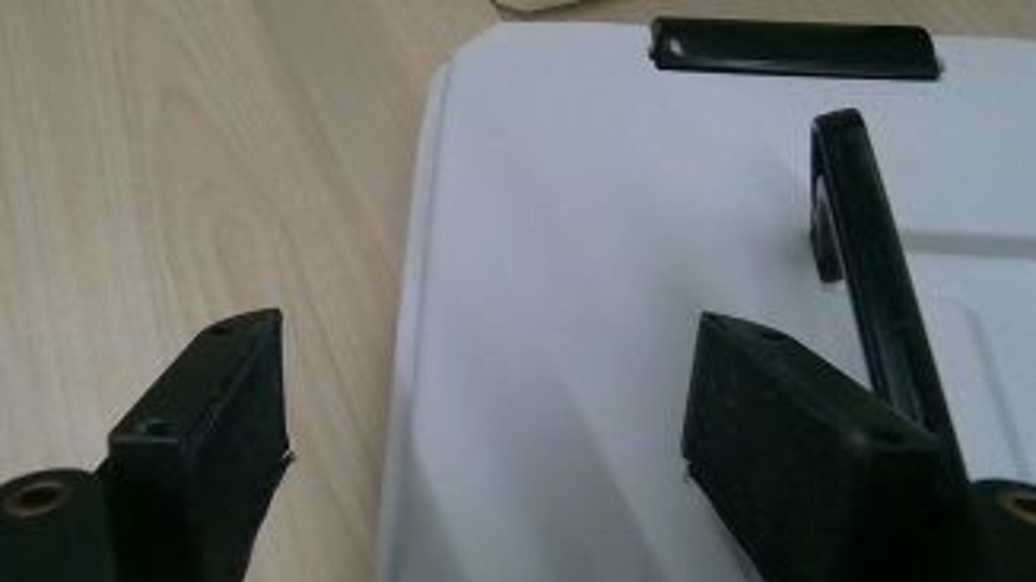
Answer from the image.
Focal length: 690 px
- Is the claim 'the black handle is nearer the camera than the black latch' true?
A) yes B) no
- A
- If the image were rotated 180 degrees in its own plane, which side of the lid would the black latch be on, left or right?
A) right B) left
- B
- If this camera image were flipped horizontally once, which side of the lid would the black latch be on: right or left?
A) right B) left
- B
- Does `assert z(the black handle) <= z(the black latch)` pass, with z the distance along the camera's optical axis?
A) no B) yes
- B
- Would you be wrong to say the black handle is in neither the centre nor the left of the picture?
A) no B) yes
- A
- Would a gripper entering from the right border of the photo reach the black handle sooner than one entering from the left border?
A) no B) yes
- B
